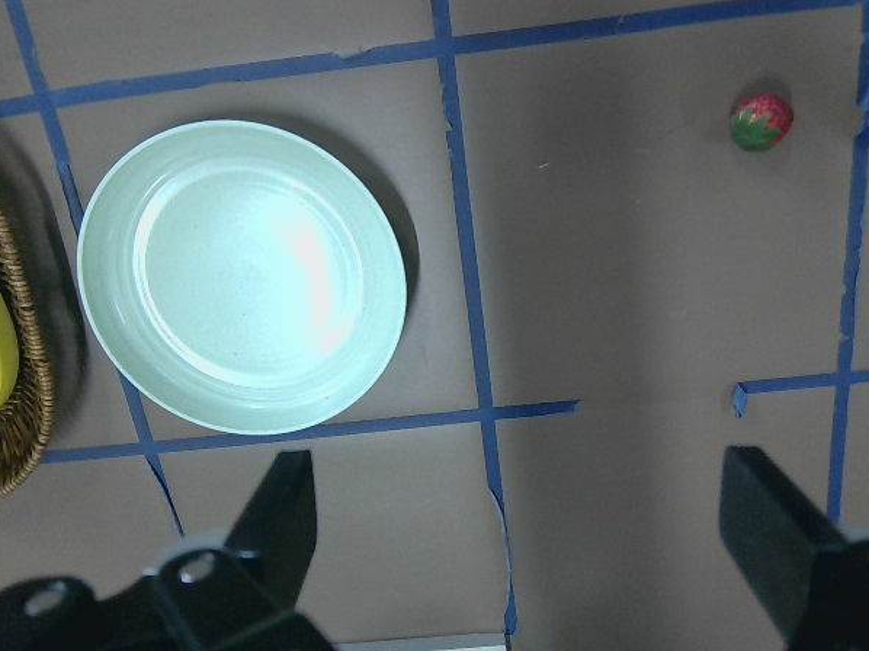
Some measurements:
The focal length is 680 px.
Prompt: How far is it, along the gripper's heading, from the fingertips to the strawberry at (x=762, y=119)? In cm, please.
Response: 23.8cm

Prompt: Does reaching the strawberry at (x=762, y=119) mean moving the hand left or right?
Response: Right

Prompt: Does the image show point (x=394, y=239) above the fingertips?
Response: Yes

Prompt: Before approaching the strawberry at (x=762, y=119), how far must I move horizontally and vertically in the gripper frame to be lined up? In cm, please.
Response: Right 14.4cm, up 9.1cm

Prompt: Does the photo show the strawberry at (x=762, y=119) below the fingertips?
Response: No

